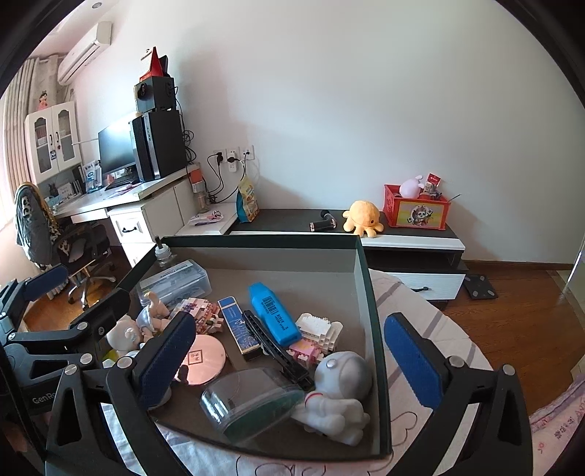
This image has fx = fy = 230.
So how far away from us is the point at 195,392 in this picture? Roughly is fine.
6 in
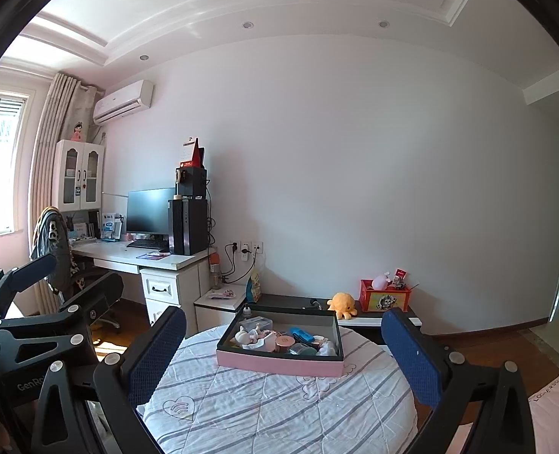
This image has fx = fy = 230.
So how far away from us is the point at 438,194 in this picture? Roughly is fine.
57 in
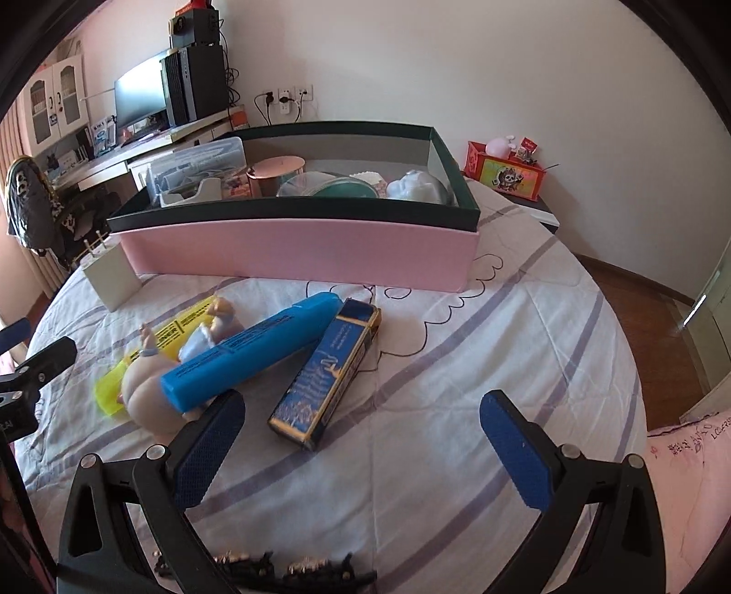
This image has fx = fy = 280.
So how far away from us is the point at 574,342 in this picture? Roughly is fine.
6 in
